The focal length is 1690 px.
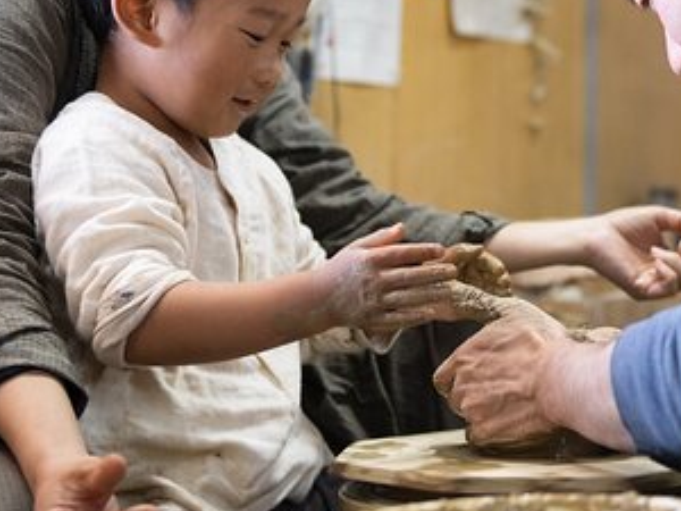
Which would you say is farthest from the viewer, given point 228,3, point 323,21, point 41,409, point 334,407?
point 323,21

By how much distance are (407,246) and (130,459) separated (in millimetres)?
429

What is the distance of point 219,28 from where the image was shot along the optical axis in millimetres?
1987

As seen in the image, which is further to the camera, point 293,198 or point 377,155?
point 377,155

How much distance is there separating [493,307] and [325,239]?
772 millimetres

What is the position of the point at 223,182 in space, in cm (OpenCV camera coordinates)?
(-14, -9, 210)

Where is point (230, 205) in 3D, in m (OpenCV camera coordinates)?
(-0.14, -0.06, 2.11)

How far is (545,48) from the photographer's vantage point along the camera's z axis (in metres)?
4.64

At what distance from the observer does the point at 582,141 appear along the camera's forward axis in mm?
4868

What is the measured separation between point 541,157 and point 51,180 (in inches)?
117

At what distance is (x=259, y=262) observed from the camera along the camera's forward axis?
6.96 feet

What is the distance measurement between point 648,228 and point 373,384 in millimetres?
459

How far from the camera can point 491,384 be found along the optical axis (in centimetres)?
181

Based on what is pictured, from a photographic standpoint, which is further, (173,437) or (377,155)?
(377,155)

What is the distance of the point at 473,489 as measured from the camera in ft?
5.64

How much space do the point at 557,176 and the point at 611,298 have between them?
3.71 ft

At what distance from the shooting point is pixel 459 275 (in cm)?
197

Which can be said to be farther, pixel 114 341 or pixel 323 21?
pixel 323 21

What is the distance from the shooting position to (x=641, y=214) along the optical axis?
244 centimetres

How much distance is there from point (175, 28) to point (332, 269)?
0.42 m

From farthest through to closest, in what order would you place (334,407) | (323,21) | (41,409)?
(323,21) > (334,407) > (41,409)

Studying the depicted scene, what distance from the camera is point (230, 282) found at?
6.32 feet

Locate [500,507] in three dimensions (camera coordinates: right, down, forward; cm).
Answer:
(13, 20, 136)
